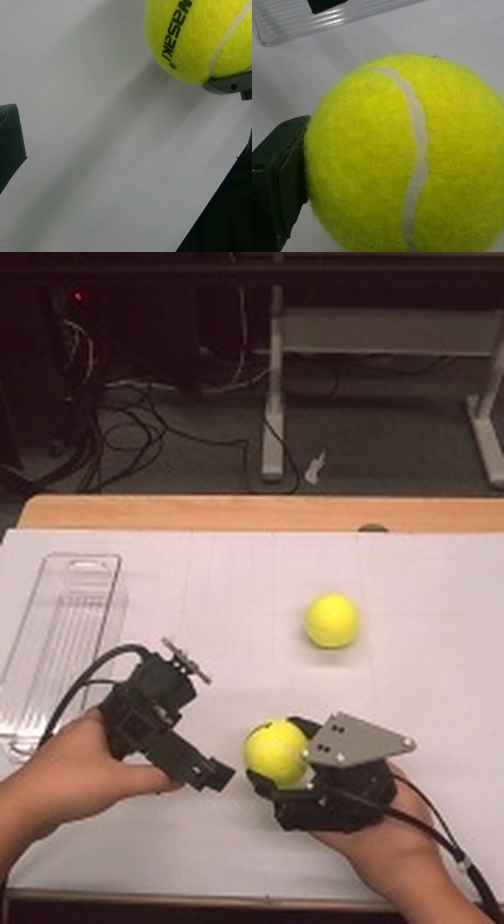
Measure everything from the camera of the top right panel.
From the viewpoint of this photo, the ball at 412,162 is 5.6 cm away.
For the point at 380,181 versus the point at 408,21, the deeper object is the point at 408,21.
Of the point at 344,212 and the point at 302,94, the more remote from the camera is the point at 302,94.
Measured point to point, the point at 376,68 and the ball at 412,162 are 2.4 cm apart.
